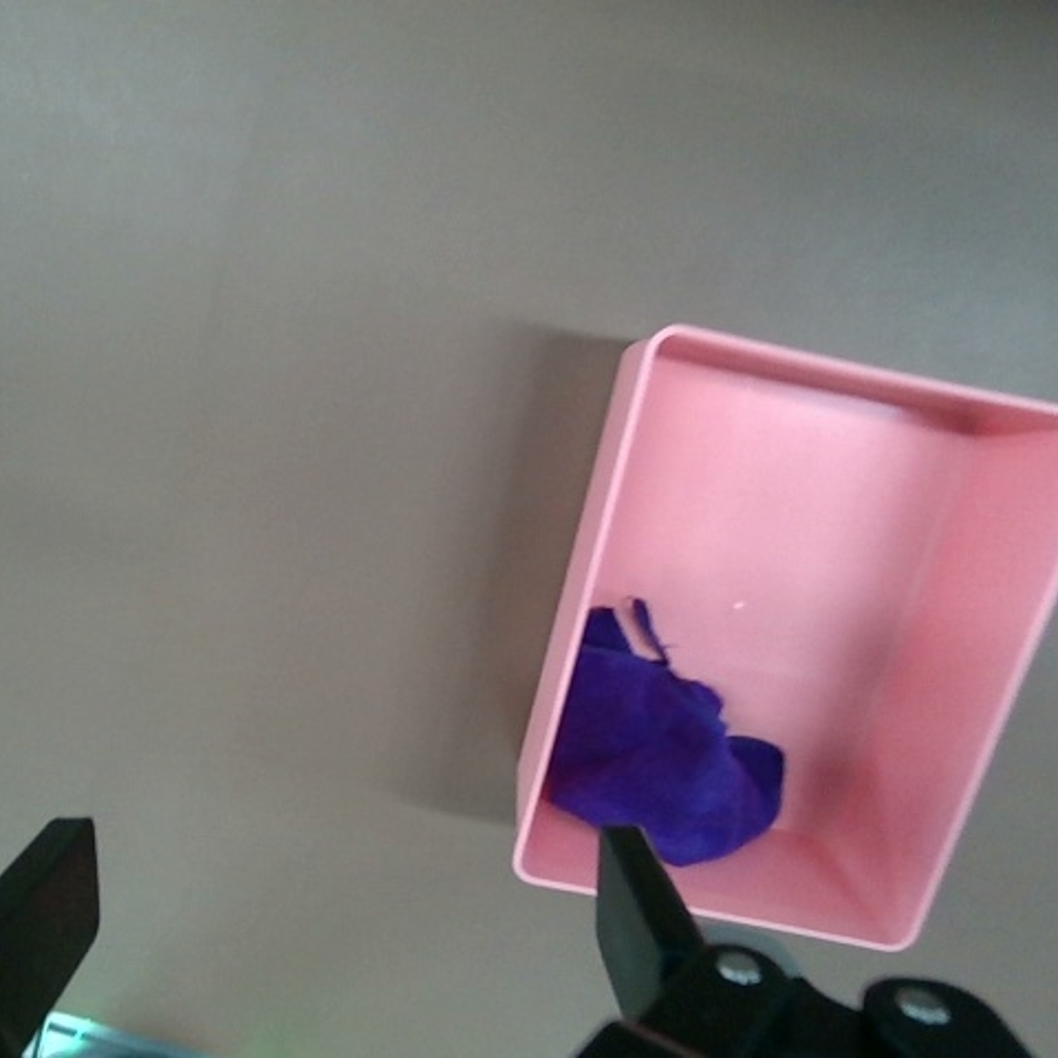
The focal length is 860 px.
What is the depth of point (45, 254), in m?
0.512
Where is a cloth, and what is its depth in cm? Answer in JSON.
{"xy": [660, 761], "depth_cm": 52.8}
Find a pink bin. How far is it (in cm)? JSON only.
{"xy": [1006, 554], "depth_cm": 47.7}
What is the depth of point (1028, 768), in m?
0.572
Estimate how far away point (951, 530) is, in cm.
52.7
